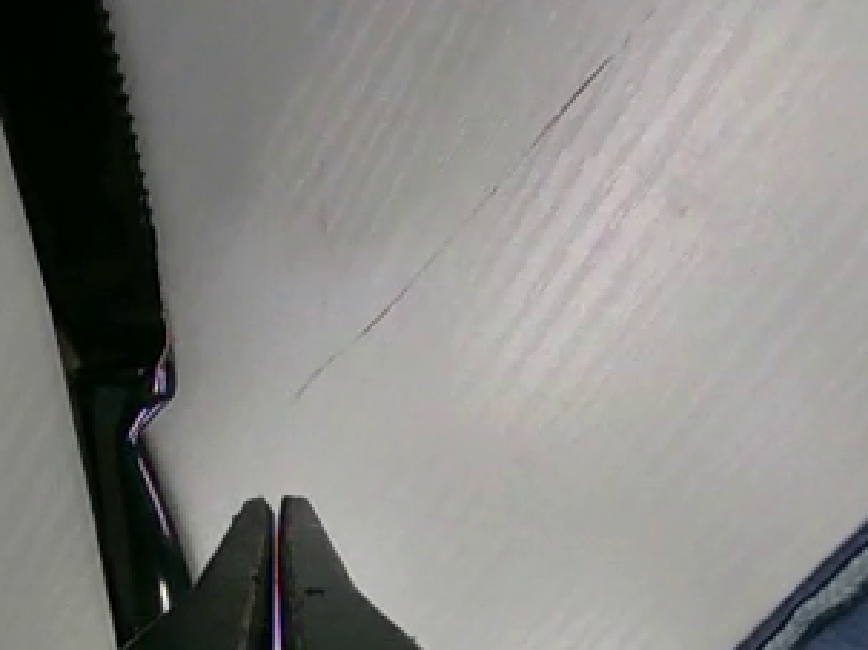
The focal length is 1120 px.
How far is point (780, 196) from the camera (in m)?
0.164
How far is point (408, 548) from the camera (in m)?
0.211
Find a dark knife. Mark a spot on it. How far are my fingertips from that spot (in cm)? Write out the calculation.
Where the fingertips would meet: at (270, 520), depth: about 14.9 cm
Dark knife: at (61, 98), depth: about 15.9 cm
Ahead = object depth - fingertip depth = 15.9 - 14.9 = 1.0 cm
Right of the fingertips: about -3.0 cm
Down from the fingertips: about -5.9 cm
Straight-line distance = sqrt(ahead^2 + right^2 + down^2) = sqrt(1.0^2 + (-3.0)^2 + (-5.9)^2) = 6.7 cm
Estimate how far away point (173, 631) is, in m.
0.098
